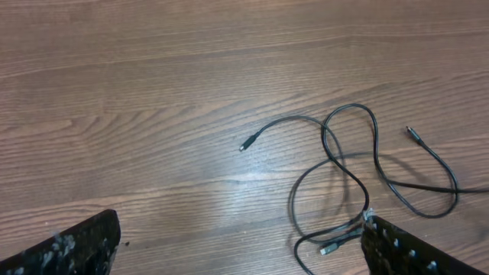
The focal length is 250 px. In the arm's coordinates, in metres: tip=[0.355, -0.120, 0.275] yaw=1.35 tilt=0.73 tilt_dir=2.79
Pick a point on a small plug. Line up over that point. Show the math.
Small plug: at (252, 138)
Spot straight below the gripper: (222, 210)
Error right in the picture ~ 0.045 m
Error up in the picture ~ 0.111 m
Picture right, in the arm's axes = (cos(yaw), sin(yaw)) = (cos(1.35), sin(1.35)) = (0.219, 0.976)
Picture up, in the arm's axes = (-sin(yaw), cos(yaw)) = (-0.976, 0.219)
Move = error right * picture right + error up * picture up = 0.045 * (0.219, 0.976) + 0.111 * (-0.976, 0.219) = (-0.098, 0.068) m
New position = tip + move = (0.355, -0.120) + (-0.098, 0.068) = (0.257, -0.052) m
Distance to move = sqrt((-0.098)**2 + 0.068**2) = 0.119 m
Lined up already (within 0.02 m)? 0.119 >= 0.02, so no
